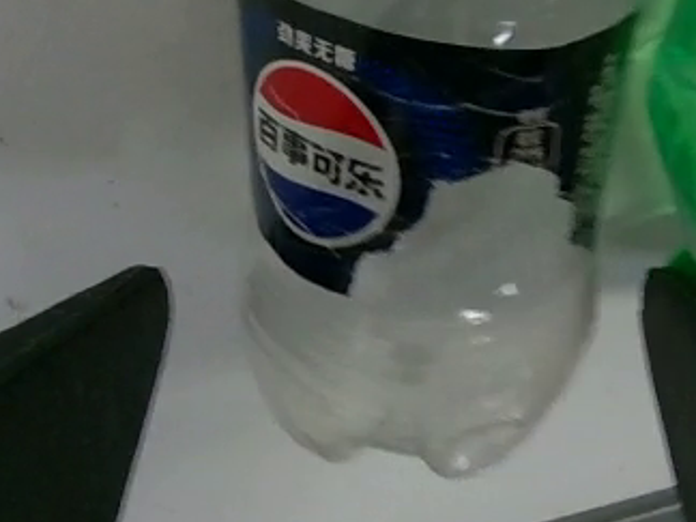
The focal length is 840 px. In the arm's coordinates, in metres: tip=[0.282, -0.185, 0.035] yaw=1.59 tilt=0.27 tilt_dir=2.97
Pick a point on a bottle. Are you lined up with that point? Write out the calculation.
Bottle: at (409, 310)
Where the gripper would land: (402, 284)
Offset right in the picture ≈ 0.000 m
Offset up in the picture ≈ 0.016 m (measured parallel to the ground, though from here the point appears below the landing spot)
Picture right, in the arm's axes = (cos(yaw), sin(yaw)) = (cos(1.59), sin(1.59)) = (-0.019, 1.000)
Picture up, in the arm's axes = (-sin(yaw), cos(yaw)) = (-1.000, -0.019)
Move = offset right * picture right + offset up * picture up = 0.000 * (-0.019, 1.000) + 0.016 * (-1.000, -0.019) = (-0.016, 0.000) m
Target = tip + move = (0.282, -0.185) + (-0.016, 0.000) = (0.266, -0.185) m
Distance to move = sqrt((-0.016)^2 + 0.000^2) = 0.016 m
Lined up (within 0.02 m)? 0.016 < 0.02, so yes
